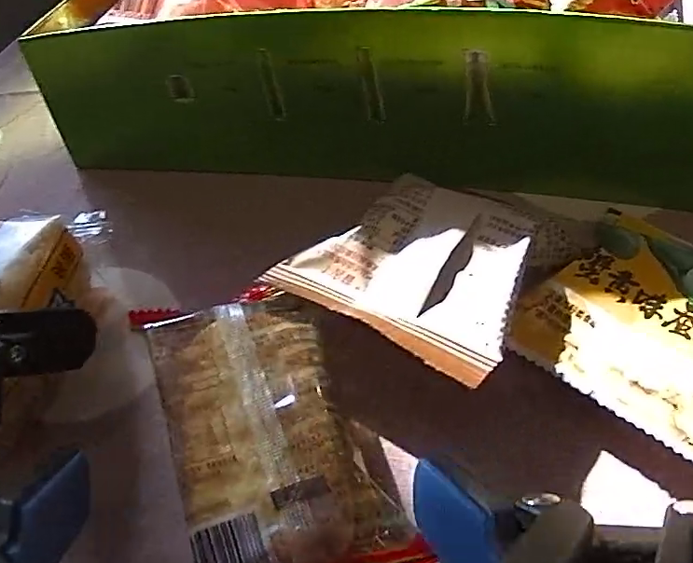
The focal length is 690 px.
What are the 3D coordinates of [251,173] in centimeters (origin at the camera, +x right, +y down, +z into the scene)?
(-3.7, -4.3, 27.3)

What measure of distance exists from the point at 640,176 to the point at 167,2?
0.621 feet

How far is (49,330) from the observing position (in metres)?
0.178

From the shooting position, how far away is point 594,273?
7.44 inches

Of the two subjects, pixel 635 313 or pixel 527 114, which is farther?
pixel 527 114

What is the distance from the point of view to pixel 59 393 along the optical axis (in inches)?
7.99

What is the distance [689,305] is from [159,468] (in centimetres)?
15.3

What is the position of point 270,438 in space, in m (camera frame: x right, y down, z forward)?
(-0.017, 0.036, 0.157)

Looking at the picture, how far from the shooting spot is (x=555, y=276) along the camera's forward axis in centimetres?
19.0

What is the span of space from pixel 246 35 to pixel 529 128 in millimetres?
100

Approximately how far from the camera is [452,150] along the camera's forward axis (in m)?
0.238

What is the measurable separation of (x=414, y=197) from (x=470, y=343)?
5.7 centimetres

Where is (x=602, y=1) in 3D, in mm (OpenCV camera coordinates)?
(92, -97, 218)

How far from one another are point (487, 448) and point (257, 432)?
6.0cm

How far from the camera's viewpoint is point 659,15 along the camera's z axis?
215 mm

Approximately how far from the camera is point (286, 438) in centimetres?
15.7

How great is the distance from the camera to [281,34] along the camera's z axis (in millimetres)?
222

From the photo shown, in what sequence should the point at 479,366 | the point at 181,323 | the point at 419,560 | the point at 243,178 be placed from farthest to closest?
the point at 243,178 > the point at 181,323 > the point at 479,366 > the point at 419,560

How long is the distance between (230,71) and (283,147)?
1.42 inches

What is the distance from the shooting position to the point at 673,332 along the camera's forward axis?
17.2 cm

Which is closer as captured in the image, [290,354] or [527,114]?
[290,354]

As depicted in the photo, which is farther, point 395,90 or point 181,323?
point 395,90

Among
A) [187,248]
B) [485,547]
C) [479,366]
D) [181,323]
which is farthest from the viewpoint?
[187,248]
